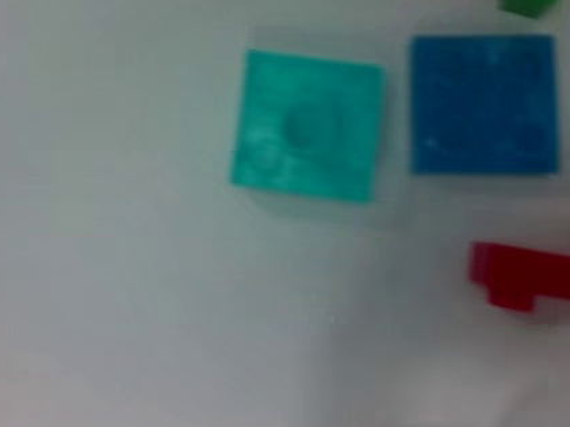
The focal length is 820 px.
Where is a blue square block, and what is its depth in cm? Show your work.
Location: (482, 88)
Edge pixels: (412, 105), (555, 105)
Size in pixels = 555 - 412 = 143 px
Physical size ≈ 3.1 cm
Depth = focal length * physical size / size in pixels = 820 * 3.1 / 143 = 17.8 cm
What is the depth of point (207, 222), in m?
0.194
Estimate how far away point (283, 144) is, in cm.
18.5
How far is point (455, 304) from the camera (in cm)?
18.8
